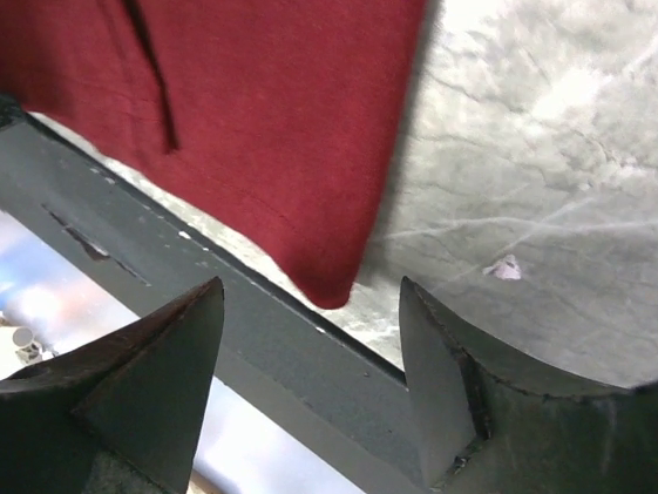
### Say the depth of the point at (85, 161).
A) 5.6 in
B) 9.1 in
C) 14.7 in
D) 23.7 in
B) 9.1 in

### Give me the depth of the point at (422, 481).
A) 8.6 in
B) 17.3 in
A) 8.6 in

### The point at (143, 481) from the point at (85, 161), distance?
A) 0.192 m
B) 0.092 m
A) 0.192 m

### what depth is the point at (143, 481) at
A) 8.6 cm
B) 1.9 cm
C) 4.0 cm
A) 8.6 cm

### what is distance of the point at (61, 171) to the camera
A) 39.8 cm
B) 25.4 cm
B) 25.4 cm

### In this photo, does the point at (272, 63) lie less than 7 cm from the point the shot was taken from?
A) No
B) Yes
A) No

